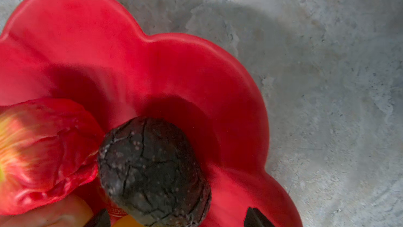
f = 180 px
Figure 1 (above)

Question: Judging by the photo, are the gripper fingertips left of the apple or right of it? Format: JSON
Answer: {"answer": "right"}

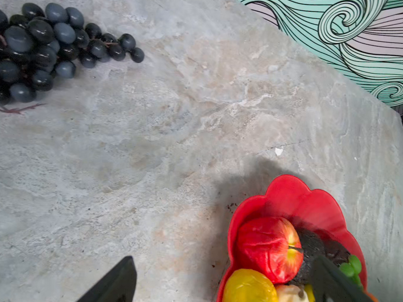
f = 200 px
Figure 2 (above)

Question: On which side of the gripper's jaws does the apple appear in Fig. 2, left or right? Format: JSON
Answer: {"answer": "right"}

